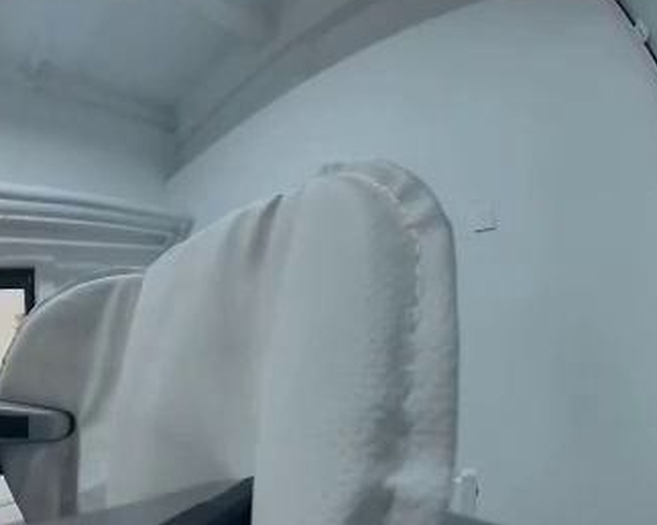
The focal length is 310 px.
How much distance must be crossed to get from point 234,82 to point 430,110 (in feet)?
5.779

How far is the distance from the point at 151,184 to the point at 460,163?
2484 mm

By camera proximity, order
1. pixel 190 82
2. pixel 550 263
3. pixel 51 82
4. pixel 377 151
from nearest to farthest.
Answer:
1. pixel 550 263
2. pixel 377 151
3. pixel 51 82
4. pixel 190 82

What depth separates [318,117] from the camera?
180.1cm

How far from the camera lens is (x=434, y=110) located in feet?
4.731

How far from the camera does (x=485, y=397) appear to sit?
1.189 meters

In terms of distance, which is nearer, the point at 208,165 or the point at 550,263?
the point at 550,263

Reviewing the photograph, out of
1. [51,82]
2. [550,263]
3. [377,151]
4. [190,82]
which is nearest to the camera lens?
[550,263]

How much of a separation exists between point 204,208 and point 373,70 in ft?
5.035

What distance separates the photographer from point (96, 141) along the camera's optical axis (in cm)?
215.5

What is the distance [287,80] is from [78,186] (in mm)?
1781

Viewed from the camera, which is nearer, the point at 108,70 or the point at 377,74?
the point at 377,74

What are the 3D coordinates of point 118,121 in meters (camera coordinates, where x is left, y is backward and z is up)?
(1.817, -2.365, 1.378)

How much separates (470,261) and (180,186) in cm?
238.7

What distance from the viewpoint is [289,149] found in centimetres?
189.7

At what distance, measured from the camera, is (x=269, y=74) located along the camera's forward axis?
7.391ft

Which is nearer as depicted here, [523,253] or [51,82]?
[523,253]

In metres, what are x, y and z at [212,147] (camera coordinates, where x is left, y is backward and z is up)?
(0.888, -2.334, 0.945)

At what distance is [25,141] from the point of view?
5.365 ft

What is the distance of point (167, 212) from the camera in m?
2.183

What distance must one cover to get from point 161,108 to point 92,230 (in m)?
1.518

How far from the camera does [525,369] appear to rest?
1.124m

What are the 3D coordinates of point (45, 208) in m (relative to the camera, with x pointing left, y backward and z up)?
(1.751, -1.490, 0.439)
